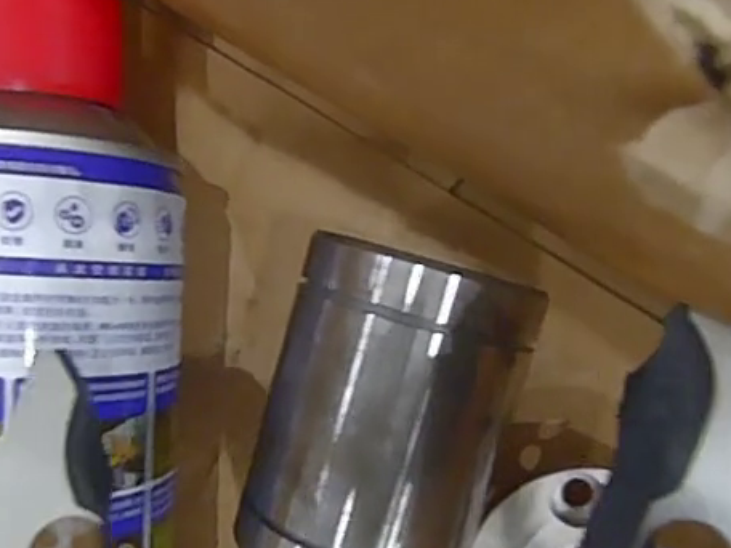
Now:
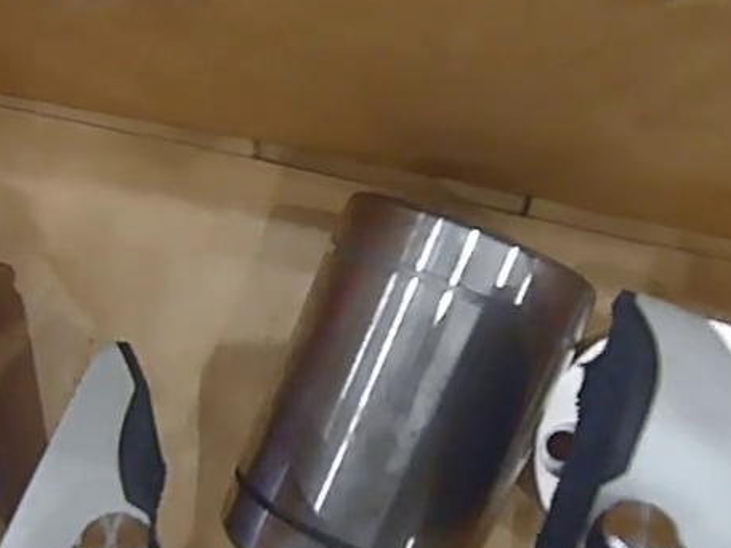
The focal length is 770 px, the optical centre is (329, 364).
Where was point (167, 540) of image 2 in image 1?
hidden
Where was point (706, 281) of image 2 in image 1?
out of view
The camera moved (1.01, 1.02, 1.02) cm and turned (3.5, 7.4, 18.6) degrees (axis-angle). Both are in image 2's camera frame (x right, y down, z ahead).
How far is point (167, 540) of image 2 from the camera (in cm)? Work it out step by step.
Same point in image 1: hidden, so can't triangulate
Depth ≈ 18.7 cm
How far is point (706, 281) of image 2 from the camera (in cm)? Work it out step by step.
Same point in image 1: out of view, so can't triangulate
Depth ≈ 17.1 cm
